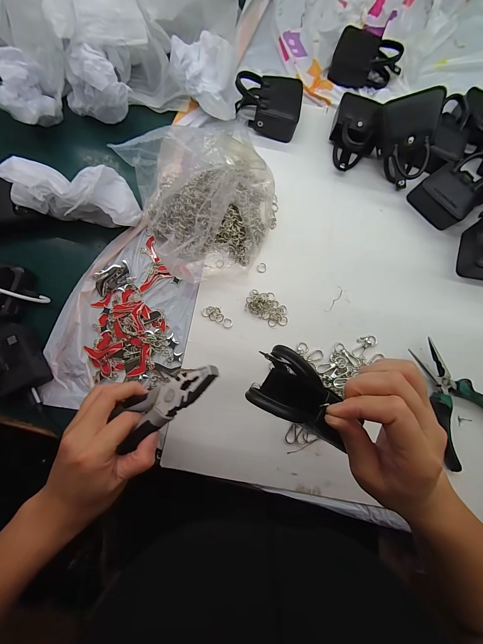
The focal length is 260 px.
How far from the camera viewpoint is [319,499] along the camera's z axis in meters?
0.310

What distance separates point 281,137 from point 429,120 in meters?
0.192

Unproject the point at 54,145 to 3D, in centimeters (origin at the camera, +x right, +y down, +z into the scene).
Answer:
(-31.1, -29.3, 42.5)

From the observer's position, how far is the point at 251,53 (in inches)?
16.66

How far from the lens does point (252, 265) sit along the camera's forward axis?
0.361 m

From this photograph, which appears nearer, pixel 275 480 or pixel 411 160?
pixel 275 480

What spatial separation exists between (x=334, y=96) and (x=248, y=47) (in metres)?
0.165

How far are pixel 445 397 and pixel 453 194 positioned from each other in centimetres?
27.6

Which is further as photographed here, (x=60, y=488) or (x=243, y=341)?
(x=243, y=341)

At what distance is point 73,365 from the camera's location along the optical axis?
31.8 cm

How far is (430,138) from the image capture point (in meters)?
0.340

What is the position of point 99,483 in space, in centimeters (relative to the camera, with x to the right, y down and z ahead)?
(-12.2, 13.9, 22.1)

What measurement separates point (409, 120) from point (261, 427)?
43.5cm

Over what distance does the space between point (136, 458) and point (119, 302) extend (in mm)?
198

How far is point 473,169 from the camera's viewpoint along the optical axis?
0.398m

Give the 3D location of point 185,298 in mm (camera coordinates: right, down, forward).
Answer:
(-76, -32, 349)

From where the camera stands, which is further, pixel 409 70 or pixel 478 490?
pixel 409 70

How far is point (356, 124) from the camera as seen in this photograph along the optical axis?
1.216 ft

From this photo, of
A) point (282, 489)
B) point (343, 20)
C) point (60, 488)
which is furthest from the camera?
point (343, 20)

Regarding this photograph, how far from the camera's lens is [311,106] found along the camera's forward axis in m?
0.411

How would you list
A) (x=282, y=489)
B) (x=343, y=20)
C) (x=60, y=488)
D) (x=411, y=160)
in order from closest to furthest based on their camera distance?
(x=60, y=488) → (x=282, y=489) → (x=411, y=160) → (x=343, y=20)

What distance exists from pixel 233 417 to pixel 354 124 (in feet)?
1.463

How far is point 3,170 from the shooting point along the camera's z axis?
0.288 meters
